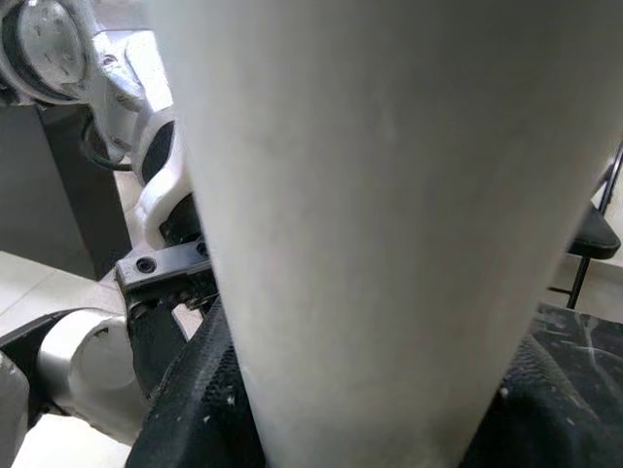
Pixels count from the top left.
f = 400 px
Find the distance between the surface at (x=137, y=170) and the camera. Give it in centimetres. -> ~17.9 cm
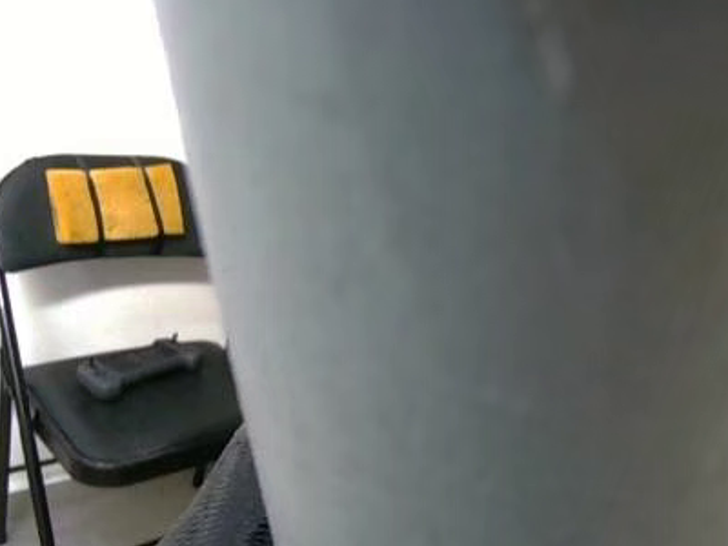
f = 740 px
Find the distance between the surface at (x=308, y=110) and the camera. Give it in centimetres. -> ~4.8 cm
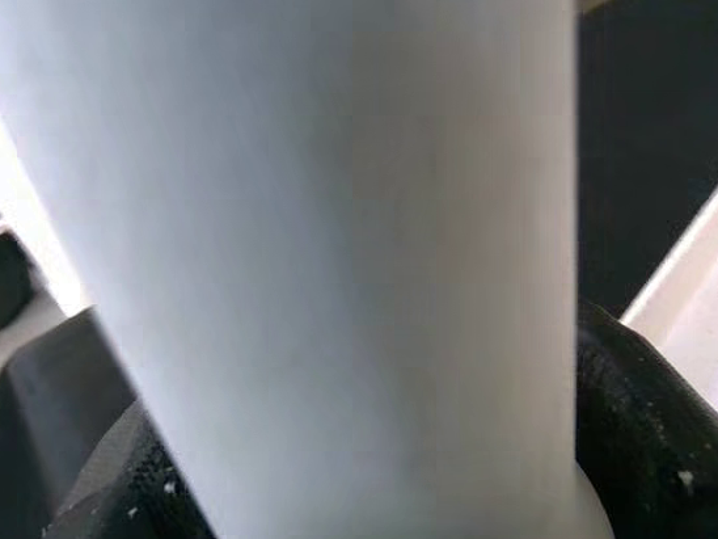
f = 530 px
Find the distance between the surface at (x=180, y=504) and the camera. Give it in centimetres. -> ~6.4 cm
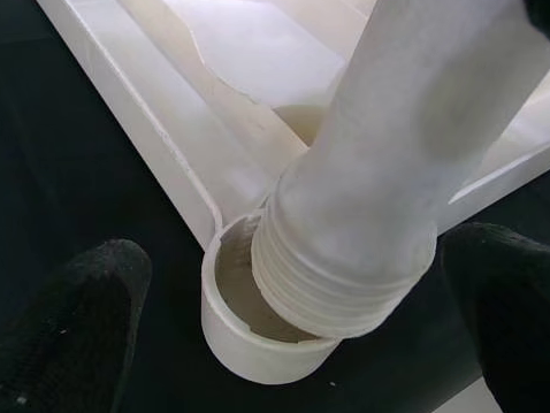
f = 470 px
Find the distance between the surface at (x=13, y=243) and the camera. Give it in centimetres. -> ~19.4 cm
